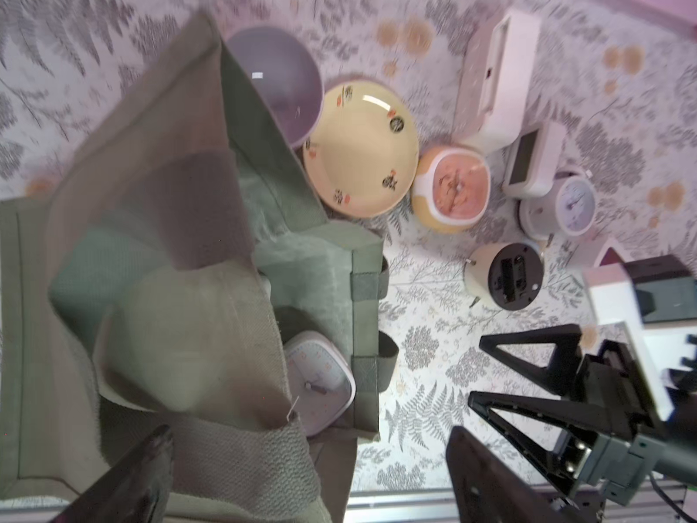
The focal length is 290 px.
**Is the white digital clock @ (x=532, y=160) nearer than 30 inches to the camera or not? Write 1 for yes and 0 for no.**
1

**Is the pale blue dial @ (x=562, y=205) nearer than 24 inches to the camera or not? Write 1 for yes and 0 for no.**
1

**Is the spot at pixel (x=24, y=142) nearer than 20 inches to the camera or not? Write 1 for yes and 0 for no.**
1

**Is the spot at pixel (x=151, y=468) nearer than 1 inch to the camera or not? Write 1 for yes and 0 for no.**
0

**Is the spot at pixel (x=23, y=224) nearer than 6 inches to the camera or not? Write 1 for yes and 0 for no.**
0

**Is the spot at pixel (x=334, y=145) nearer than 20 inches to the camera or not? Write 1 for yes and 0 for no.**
1

